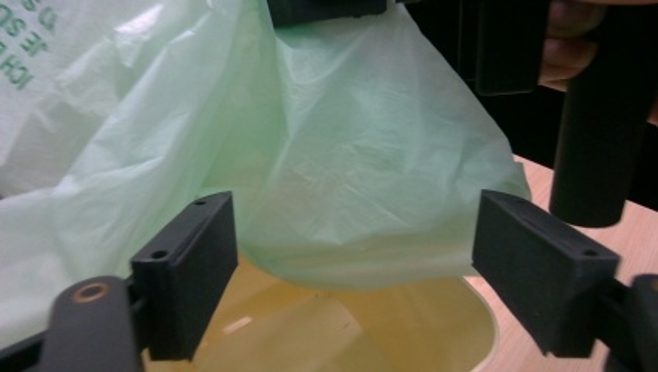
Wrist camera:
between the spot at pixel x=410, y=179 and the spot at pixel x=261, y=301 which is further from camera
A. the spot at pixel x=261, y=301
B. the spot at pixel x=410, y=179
A. the spot at pixel x=261, y=301
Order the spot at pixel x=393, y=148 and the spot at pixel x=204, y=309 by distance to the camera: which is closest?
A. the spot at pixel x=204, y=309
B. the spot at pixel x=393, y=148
A. the spot at pixel x=204, y=309
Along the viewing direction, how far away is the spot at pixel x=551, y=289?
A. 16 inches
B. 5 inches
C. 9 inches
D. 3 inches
D. 3 inches
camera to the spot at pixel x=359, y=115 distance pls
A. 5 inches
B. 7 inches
A. 5 inches
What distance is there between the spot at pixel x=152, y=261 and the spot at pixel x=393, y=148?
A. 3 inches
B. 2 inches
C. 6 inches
A. 3 inches
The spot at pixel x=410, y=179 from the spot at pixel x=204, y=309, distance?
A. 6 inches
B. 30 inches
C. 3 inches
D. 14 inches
C. 3 inches
